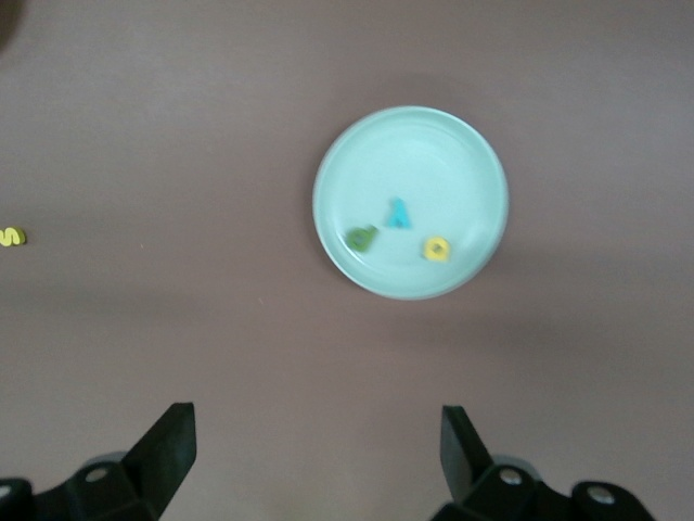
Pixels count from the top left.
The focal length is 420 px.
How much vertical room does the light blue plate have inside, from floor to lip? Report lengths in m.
0.020
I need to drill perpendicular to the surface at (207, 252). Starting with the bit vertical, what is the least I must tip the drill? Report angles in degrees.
0
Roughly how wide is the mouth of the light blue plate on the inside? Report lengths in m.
0.190
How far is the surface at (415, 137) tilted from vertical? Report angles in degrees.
78
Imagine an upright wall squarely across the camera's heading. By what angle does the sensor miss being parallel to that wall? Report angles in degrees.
76
